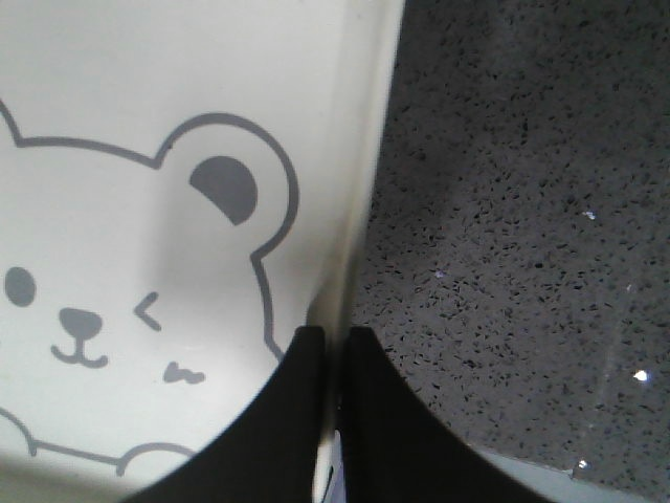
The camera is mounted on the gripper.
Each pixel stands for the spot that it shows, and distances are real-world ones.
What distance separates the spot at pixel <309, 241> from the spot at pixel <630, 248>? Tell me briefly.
Somewhere around 14.6 centimetres.
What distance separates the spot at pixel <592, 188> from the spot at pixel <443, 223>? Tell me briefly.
Somewhere around 5.9 centimetres.
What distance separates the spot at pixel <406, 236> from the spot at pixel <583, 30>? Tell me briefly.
Somewhere around 10.5 centimetres.
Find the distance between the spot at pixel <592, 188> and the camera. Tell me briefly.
Somewhere near 20.8 centimetres.
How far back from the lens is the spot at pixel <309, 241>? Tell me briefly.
Somewhere near 13.1 centimetres.
